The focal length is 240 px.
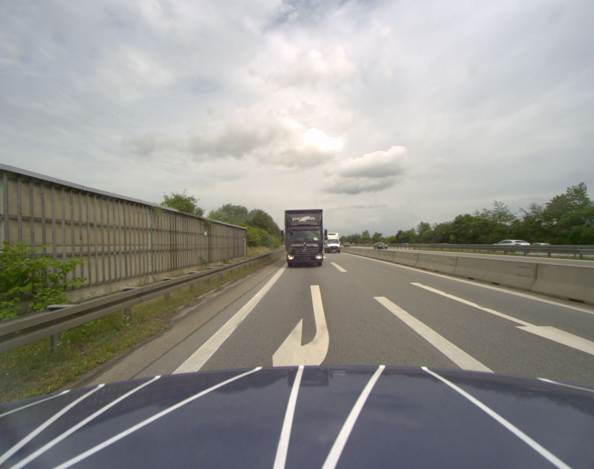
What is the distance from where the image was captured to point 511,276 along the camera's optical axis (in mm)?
7211

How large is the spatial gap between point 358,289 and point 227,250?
11.1m

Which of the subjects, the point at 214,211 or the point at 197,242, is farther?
the point at 214,211

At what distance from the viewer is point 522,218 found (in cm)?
5462

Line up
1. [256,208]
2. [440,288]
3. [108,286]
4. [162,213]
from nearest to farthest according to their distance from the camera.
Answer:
[108,286] < [440,288] < [162,213] < [256,208]

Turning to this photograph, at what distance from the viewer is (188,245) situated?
1124 cm

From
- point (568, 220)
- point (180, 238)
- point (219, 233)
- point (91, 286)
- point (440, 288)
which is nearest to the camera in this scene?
point (91, 286)

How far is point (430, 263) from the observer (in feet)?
39.6

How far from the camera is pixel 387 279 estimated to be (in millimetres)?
10159

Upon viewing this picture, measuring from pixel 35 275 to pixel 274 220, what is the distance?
66317 millimetres

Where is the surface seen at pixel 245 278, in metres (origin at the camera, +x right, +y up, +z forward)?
(-2.51, -2.18, 11.61)

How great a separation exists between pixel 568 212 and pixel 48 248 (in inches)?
2719

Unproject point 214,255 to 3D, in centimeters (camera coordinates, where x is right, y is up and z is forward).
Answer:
(-493, -124, 1429)

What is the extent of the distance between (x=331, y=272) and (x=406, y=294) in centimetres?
584

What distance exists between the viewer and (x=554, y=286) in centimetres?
592

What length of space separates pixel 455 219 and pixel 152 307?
305 ft

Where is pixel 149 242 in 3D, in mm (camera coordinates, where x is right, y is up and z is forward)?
(-5135, -282, 8440)

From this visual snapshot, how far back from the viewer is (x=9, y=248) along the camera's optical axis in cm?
459

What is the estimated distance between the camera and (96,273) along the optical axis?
641cm

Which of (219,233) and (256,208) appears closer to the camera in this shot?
(219,233)

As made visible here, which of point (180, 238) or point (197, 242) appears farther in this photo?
point (197, 242)

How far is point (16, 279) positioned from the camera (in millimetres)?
4070

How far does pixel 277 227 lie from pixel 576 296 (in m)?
75.5
